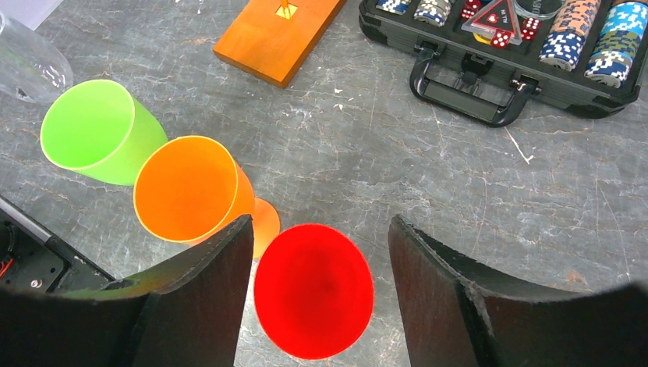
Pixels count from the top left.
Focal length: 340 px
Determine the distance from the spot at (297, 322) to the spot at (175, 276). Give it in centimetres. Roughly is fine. Roughly 17 centimetres.
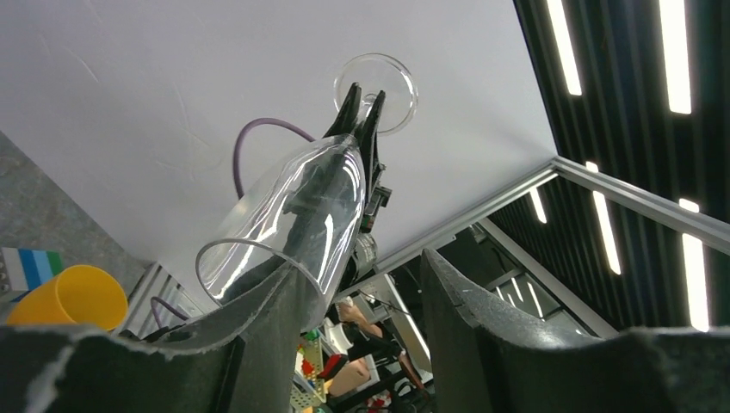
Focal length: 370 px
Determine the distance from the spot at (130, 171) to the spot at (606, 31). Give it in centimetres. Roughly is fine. Roughly 234 centimetres.
